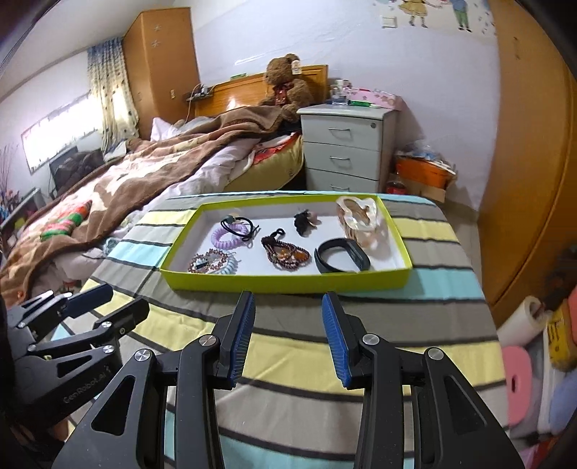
<question>More than 20 cm between the camera and pixel (163,231)?</question>
<answer>yes</answer>
<question>Ranking pixel (255,67) and pixel (147,353) by distance from the camera, which comes out farther? Reply in plain English.</question>
<answer>Of pixel (255,67) and pixel (147,353), the one farther from the camera is pixel (255,67).</answer>
<question>What is the distance between pixel (163,231) and pixel (127,144), measured point to point? Reply in plain English.</question>
<answer>In the real scene, pixel (163,231) and pixel (127,144) are separated by 238.7 cm, point to point.</answer>
<question>What's the camera's distance to pixel (424,263)? Reply in plain English.</question>
<answer>The scene depth at pixel (424,263) is 23.7 cm.</answer>
<question>Estimate how far from the lens pixel (389,116) is. Reply in plain English.</question>
<answer>Pixel (389,116) appears at a camera distance of 83.3 cm.</answer>
<question>Is pixel (129,113) nearer than 320 cm to the camera or not?</question>
<answer>yes</answer>
<question>Can you tell how far pixel (127,144) is from the camera? Reply in plain English.</question>
<answer>Measured from the camera, pixel (127,144) is 182.0 cm away.</answer>
